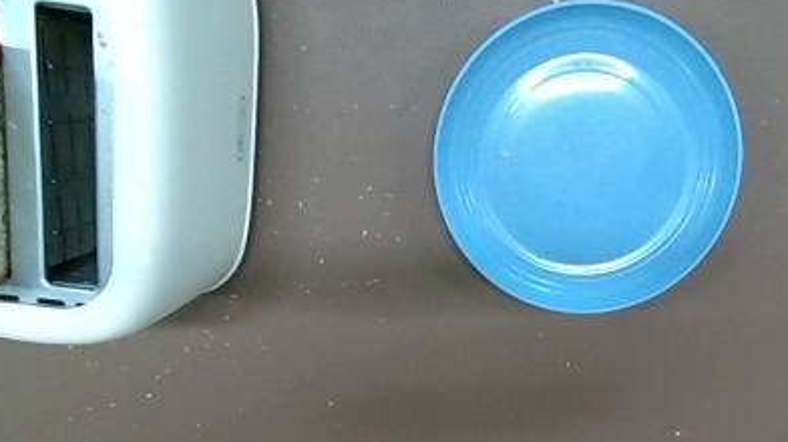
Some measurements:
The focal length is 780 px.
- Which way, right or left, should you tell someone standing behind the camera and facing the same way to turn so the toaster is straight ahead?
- left
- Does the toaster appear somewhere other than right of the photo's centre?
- yes
